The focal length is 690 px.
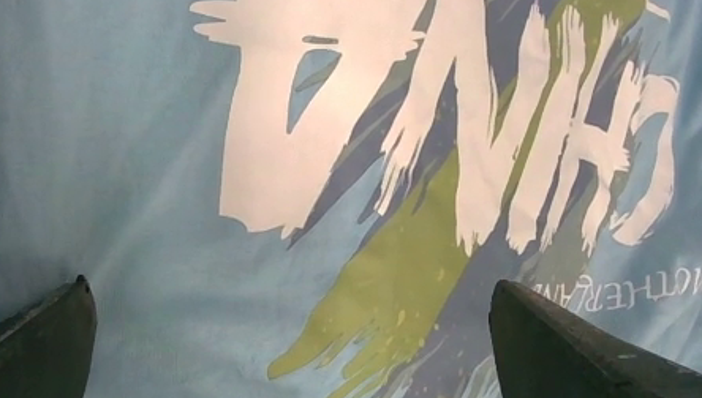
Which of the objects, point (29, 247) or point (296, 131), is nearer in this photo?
point (29, 247)

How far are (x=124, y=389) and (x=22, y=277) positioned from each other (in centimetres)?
3.8

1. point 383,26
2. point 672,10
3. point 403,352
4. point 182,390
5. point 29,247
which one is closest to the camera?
point 29,247

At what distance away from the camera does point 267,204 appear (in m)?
0.186

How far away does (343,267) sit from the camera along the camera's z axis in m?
0.210

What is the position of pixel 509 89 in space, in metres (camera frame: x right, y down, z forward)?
(0.062, -0.043, 0.274)

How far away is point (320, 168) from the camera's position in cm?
20.0

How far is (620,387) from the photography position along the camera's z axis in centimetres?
9.2

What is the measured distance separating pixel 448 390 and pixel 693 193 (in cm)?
22.9

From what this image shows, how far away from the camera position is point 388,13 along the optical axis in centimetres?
21.7

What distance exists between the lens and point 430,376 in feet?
0.818

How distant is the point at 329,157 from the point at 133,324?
0.076 metres

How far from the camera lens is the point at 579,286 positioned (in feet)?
1.104

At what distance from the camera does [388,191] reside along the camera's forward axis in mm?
223

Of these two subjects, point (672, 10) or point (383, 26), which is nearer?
point (383, 26)

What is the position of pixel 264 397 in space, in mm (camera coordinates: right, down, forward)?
(-24, 56, 190)

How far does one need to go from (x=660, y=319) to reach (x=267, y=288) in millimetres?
274

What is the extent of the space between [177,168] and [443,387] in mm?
143

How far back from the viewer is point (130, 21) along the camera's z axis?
5.97 inches

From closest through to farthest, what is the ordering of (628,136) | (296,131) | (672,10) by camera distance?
1. (296,131)
2. (628,136)
3. (672,10)

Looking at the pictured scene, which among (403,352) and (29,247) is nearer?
(29,247)

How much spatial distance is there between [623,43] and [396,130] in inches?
7.21

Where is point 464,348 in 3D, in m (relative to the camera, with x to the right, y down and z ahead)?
(0.043, 0.057, 0.264)
